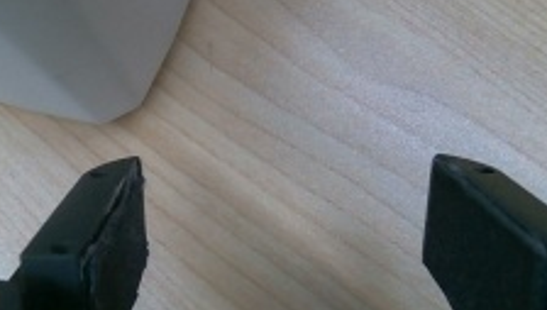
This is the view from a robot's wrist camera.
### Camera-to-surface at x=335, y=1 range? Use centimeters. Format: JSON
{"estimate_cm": 14.7}

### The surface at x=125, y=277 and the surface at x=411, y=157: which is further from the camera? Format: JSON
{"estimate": "surface at x=411, y=157"}

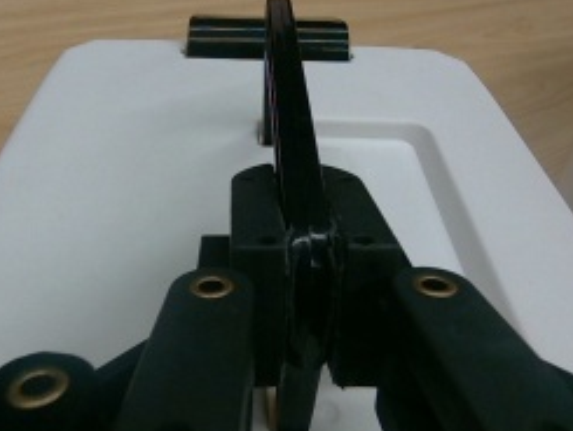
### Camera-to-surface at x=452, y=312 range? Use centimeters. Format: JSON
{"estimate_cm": 7.2}

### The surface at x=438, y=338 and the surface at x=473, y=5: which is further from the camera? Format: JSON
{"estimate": "surface at x=473, y=5"}

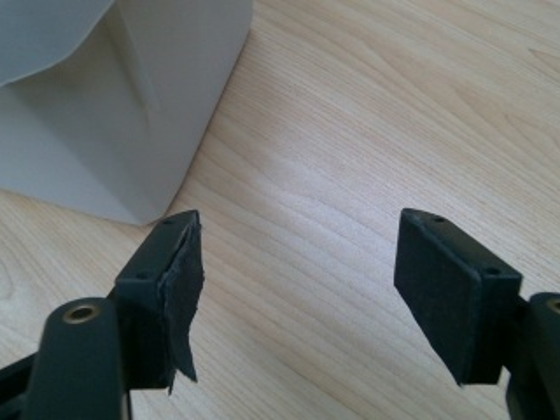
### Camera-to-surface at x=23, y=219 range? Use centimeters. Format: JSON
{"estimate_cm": 19.2}

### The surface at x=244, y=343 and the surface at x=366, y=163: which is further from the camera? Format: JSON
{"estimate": "surface at x=366, y=163"}

